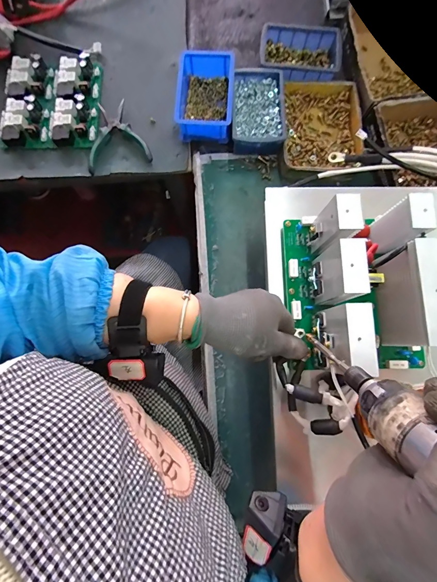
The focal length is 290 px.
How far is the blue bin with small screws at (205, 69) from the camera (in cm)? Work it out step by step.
Edge pixels: (206, 50), (202, 140)
True size across the view ≈ 16.6 cm
Size in the image = sqrt((206 - 202)^2 + (140 - 50)^2) = 90 px
Depth = focal length * true size / size in the image = 290 * 16.6 / 90 = 53.5 cm
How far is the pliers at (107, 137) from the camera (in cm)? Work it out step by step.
Edge pixels: (123, 98), (91, 175)
True size across the view ≈ 15.4 cm
Size in the image = sqrt((123 - 91)^2 + (175 - 98)^2) = 83 px
Depth = focal length * true size / size in the image = 290 * 15.4 / 83 = 53.8 cm
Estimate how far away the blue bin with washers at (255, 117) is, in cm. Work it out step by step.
Edge pixels: (259, 68), (258, 155)
True size across the view ≈ 15.8 cm
Size in the image = sqrt((259 - 258)^2 + (155 - 68)^2) = 87 px
Depth = focal length * true size / size in the image = 290 * 15.8 / 87 = 52.7 cm
